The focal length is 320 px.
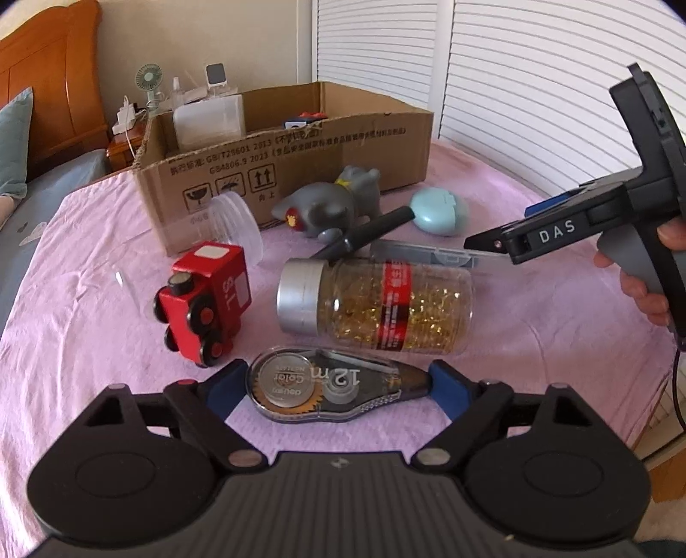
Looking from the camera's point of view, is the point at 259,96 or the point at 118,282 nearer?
the point at 118,282

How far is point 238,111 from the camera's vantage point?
12.75 inches

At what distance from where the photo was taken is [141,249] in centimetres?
23.0

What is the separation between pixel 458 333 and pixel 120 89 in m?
1.31

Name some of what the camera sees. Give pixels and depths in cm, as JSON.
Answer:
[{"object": "red toy train", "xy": [204, 296], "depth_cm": 13.3}, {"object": "correction tape dispenser", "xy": [332, 386], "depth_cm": 13.2}]

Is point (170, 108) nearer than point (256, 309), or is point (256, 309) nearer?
point (256, 309)

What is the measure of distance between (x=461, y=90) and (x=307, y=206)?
560mm

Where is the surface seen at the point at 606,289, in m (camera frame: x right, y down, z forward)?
(0.225, 0.001, 0.199)

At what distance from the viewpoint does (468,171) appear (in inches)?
13.30

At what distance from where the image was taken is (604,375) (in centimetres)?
14.4

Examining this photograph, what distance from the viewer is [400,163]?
0.876 ft

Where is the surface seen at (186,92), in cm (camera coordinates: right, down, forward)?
(-55.8, -71.1, 91.2)

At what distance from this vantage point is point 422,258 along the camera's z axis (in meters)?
0.16

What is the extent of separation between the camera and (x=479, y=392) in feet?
0.33

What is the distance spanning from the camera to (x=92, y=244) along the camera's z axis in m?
0.24

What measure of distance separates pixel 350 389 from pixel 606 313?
20.8cm

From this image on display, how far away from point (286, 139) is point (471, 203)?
18.4 cm

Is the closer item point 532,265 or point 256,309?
point 256,309
